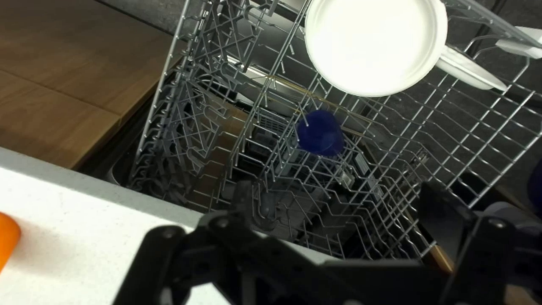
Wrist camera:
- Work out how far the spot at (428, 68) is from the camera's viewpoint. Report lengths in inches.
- 15.9 in.
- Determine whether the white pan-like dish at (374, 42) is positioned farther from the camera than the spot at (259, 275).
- Yes.
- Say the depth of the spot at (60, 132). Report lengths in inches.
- 15.6 in.
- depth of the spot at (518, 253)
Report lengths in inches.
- 4.3 in.
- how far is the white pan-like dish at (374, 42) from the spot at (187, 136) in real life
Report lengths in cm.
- 29.8 cm.
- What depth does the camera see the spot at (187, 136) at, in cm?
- 46.8 cm.
